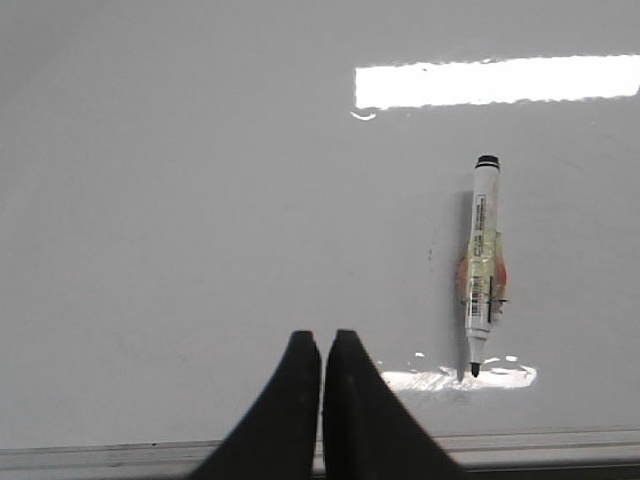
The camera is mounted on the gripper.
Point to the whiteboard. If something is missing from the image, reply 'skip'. <163, 188>
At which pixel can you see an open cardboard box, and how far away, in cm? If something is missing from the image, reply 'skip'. skip
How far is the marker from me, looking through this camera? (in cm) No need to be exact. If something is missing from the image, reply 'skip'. 34
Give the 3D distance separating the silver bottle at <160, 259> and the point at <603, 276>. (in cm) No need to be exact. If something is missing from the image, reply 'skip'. skip
